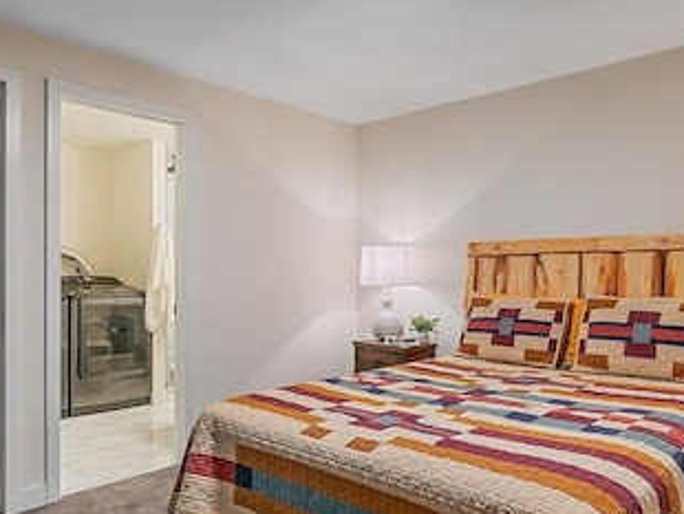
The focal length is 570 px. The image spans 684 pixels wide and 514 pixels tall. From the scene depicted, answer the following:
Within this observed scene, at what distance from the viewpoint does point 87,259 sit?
5.62 metres

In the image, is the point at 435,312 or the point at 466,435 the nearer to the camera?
the point at 466,435

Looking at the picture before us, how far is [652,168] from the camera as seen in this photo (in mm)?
3214

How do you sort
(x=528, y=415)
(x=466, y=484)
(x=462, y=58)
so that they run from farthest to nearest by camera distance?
(x=462, y=58) → (x=528, y=415) → (x=466, y=484)

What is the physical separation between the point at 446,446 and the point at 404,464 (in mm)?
161

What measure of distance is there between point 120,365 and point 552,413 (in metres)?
4.02

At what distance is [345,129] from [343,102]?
538 mm

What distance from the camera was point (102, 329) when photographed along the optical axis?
15.9ft

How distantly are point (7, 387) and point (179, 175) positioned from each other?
4.92ft

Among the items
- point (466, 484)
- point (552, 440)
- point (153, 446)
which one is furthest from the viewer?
point (153, 446)

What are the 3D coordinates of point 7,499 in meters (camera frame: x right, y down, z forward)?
(-1.60, 1.17, 2.72)

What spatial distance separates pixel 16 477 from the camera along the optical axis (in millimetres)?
2757

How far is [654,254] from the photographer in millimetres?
3125

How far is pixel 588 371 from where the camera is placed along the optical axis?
2.82 meters

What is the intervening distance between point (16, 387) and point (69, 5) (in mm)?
1815

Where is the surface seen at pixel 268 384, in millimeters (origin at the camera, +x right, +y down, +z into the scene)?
(-510, 899, 3960)

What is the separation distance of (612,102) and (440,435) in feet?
8.31

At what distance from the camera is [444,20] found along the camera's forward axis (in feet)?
9.12

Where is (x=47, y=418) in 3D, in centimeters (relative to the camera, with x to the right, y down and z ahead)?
(-148, 82, 287)

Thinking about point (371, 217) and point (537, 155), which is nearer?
point (537, 155)

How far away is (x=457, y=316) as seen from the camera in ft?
13.3

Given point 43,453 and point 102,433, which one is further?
point 102,433

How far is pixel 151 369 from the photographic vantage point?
5.19m
